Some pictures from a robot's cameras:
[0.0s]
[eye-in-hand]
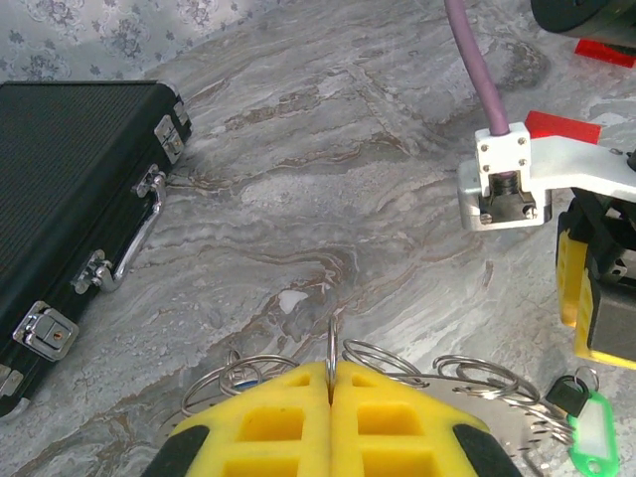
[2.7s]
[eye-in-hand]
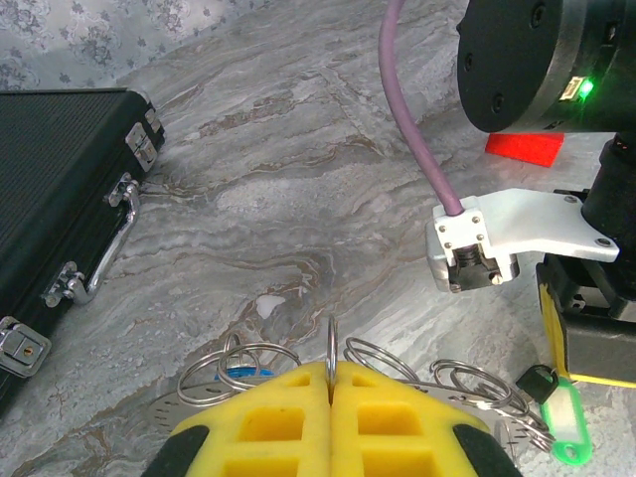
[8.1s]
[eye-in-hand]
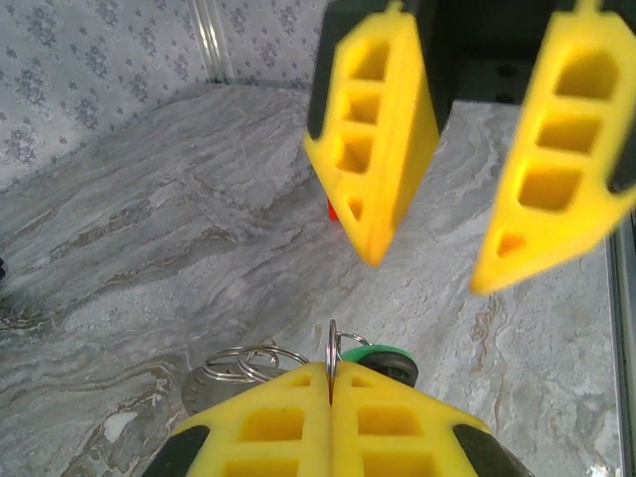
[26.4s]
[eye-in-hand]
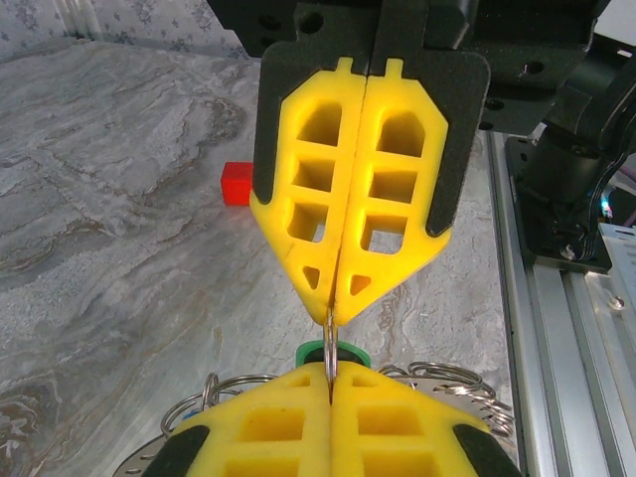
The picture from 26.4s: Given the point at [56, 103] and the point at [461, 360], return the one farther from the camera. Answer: Probably the point at [56, 103].
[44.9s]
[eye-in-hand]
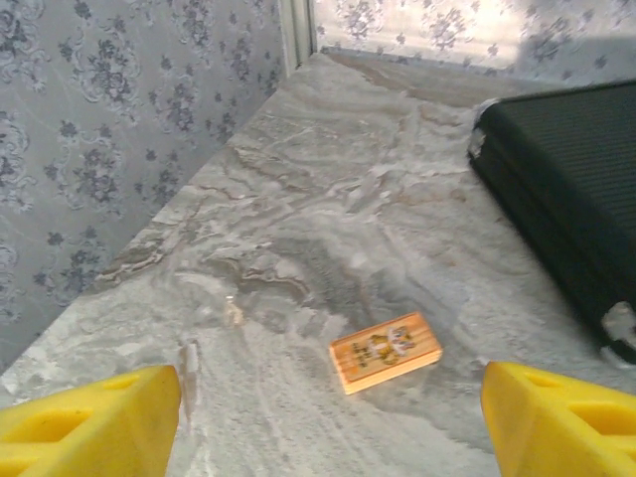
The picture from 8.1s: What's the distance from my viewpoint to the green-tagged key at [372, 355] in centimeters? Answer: Its depth is about 11.0 cm.
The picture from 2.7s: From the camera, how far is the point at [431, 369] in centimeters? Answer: Its depth is about 25.1 cm.
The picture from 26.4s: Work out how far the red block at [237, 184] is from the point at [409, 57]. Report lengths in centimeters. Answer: Roughly 28.2 cm.
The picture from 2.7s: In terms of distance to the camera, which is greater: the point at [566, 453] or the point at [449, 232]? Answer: The point at [566, 453] lies farther out.
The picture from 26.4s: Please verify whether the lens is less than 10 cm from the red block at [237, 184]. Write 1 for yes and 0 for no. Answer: 0
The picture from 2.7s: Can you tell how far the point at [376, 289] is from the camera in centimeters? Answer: About 29.1 cm.
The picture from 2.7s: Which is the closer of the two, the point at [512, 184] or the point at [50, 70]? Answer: That would be the point at [512, 184].
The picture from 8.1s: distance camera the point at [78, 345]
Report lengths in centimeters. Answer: Maybe 31.4 cm.
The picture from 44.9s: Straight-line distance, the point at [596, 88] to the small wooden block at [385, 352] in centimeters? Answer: Roughly 26.7 cm in a straight line.
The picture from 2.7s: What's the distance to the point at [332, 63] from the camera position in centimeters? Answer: Roughly 49.7 cm from the viewpoint.
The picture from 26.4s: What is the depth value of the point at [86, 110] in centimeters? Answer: Approximately 48.0 cm.
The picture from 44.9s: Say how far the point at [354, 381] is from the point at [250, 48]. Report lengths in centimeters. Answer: Around 41.8 cm, point to point.
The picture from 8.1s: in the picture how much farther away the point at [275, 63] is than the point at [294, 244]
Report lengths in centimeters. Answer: By about 41.6 cm.
